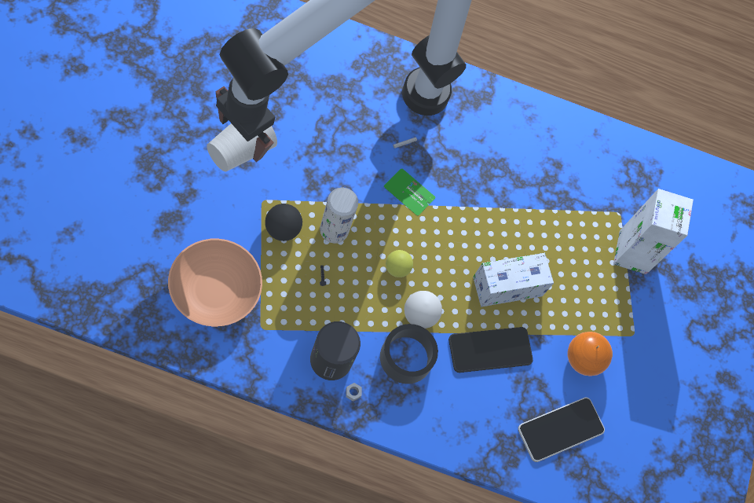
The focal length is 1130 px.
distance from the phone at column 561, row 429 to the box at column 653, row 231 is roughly 1.2 ft
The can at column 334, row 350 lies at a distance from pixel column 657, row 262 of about 2.1 ft.
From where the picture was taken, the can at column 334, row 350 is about 6.1 ft away.
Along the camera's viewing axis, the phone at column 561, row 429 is 6.5 ft out.
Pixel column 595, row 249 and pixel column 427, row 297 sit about 1.2 ft from each other.
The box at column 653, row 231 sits 6.4 ft from the camera.
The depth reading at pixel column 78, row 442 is 8.7 ft.
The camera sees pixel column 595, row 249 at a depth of 7.0 ft.
